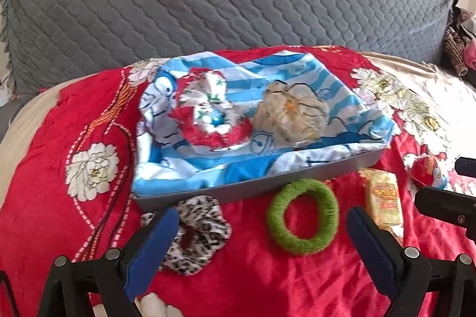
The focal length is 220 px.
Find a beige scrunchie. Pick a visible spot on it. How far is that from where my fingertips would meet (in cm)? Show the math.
Where the fingertips would meet: at (263, 203), depth ≈ 13.1 cm
Beige scrunchie: at (292, 114), depth ≈ 24.7 cm
Ahead = object depth − fingertip depth = 24.7 − 13.1 = 11.6 cm
Right of the fingertips ≈ 3.3 cm
Down from the fingertips ≈ -7.3 cm
Straight-line distance = √(ahead² + right² + down²) = √(11.6² + 3.3² + (-7.3)²) = 14.1 cm
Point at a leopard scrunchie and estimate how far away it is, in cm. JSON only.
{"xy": [198, 232], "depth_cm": 18.1}
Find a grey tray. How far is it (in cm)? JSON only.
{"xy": [257, 187], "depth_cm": 21.4}
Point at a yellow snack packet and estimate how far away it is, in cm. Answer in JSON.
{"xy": [384, 199], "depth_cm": 20.4}
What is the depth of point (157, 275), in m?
0.158
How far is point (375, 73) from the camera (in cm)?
45.5
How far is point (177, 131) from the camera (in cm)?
28.3
